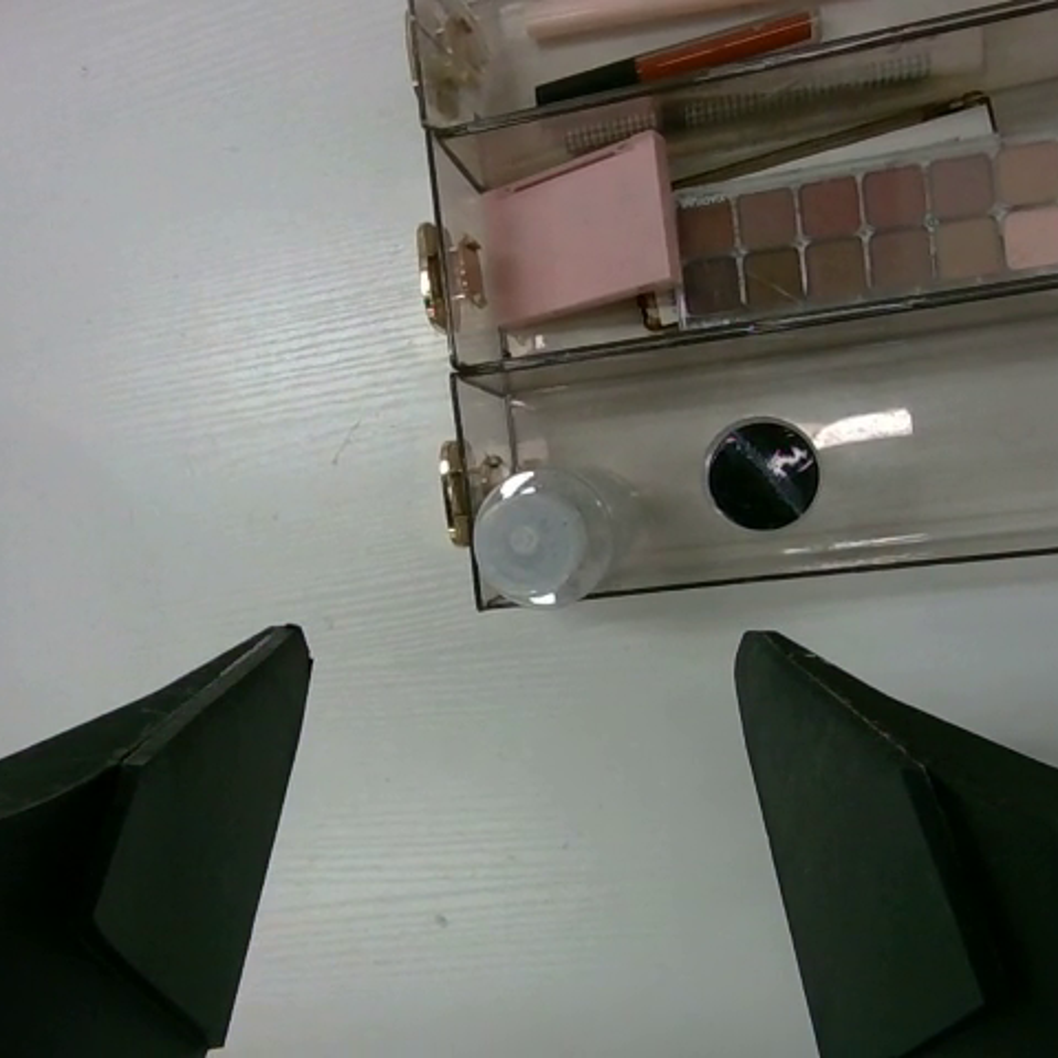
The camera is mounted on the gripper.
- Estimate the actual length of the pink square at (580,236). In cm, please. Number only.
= 7.2
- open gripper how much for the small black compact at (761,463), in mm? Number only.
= 29
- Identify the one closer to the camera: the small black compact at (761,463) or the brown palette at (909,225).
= small black compact
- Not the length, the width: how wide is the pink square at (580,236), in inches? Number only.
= 2.0
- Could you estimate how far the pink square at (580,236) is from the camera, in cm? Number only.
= 30.5
